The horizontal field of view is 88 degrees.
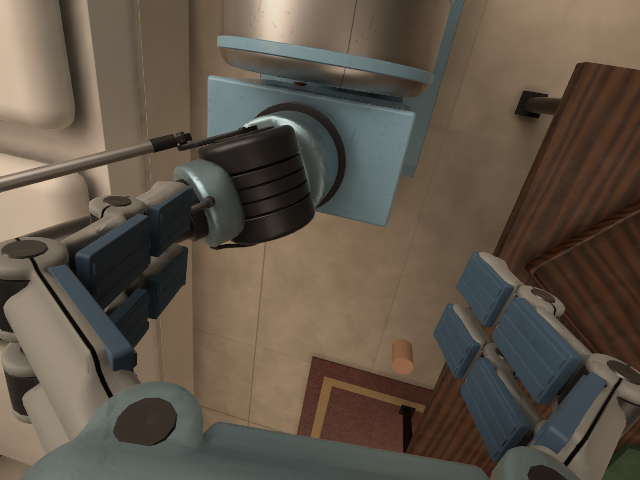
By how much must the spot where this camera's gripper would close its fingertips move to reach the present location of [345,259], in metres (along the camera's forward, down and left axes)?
(1.260, 0.071, -0.106)

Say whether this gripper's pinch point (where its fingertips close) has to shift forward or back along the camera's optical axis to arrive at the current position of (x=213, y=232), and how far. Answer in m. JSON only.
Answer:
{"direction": "forward", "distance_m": 0.244}

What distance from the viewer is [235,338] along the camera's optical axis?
5.678 feet

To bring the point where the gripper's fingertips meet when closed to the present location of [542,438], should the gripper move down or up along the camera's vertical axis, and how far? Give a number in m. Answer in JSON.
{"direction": "down", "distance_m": 0.027}

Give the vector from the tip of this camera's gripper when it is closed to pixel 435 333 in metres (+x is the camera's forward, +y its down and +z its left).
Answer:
(0.011, 0.033, -0.053)

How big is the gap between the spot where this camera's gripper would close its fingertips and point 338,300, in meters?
1.378

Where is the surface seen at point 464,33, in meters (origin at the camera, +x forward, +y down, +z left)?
(1.011, -0.630, -0.441)

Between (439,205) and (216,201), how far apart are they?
1029mm

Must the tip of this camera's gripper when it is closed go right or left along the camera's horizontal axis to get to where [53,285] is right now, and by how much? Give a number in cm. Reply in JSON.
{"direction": "left", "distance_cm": 5.6}

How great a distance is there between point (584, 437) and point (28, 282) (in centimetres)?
11.6

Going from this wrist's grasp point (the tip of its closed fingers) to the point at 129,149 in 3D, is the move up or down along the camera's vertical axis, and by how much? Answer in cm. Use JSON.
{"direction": "up", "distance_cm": 12.1}

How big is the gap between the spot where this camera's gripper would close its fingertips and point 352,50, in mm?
464

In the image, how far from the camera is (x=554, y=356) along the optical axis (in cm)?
9.2

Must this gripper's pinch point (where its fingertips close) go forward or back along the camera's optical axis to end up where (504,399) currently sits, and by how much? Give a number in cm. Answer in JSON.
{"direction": "back", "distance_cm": 4.0}

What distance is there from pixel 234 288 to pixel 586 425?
1.613m

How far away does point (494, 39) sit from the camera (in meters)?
1.001

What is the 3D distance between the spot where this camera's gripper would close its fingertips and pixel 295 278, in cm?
136.7

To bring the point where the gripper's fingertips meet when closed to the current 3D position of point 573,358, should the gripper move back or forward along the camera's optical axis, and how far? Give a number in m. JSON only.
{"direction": "back", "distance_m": 0.060}

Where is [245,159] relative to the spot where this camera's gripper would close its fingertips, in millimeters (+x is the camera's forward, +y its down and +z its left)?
(241, -107, 90)

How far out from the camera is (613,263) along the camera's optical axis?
77.9cm
